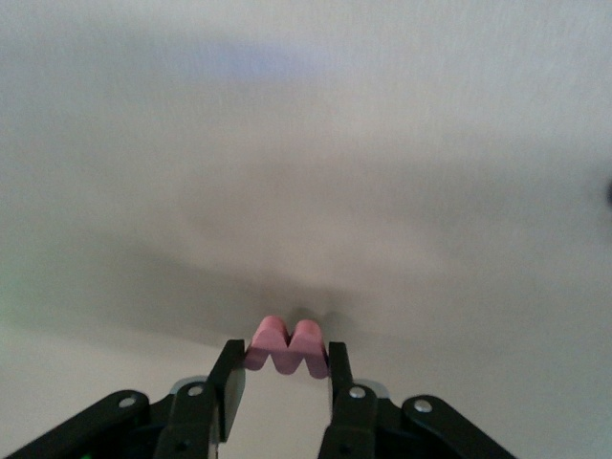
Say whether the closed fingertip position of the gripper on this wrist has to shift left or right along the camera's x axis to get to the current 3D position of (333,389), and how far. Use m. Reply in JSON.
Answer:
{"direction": "right", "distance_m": 0.019}

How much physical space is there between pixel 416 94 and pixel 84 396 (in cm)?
22.9

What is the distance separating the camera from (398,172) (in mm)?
135

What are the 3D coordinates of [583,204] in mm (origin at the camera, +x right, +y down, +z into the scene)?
(101, -11, 135)

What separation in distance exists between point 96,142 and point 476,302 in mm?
166

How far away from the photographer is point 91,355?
19.2cm

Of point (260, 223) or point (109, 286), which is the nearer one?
point (260, 223)

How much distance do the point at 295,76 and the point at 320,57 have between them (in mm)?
10

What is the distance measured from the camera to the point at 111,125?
0.137 metres

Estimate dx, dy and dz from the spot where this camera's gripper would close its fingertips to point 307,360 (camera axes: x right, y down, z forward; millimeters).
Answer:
(10, -13, -21)

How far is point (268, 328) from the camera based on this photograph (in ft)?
0.469

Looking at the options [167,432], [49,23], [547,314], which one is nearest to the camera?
[167,432]

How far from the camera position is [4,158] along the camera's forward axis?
14.6cm

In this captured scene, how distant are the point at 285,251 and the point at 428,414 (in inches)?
3.13

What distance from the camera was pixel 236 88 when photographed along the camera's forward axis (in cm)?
12.7

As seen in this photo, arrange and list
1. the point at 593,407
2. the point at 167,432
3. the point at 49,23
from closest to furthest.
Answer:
the point at 167,432 < the point at 49,23 < the point at 593,407

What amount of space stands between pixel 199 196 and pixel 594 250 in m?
0.155

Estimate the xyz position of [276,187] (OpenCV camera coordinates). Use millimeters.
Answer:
(-12, -17, 142)

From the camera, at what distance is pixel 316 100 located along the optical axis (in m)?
0.127

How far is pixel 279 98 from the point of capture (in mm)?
127

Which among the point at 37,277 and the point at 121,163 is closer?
the point at 121,163

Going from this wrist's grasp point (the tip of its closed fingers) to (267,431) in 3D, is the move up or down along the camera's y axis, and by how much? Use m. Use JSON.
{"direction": "down", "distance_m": 0.049}

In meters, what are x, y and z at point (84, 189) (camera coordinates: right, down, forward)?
(-0.091, -0.018, 0.150)

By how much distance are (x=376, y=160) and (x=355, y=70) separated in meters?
0.031

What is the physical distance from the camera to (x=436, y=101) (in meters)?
0.123

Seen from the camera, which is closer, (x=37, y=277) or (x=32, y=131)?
(x=32, y=131)

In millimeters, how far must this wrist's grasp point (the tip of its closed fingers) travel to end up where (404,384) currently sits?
62
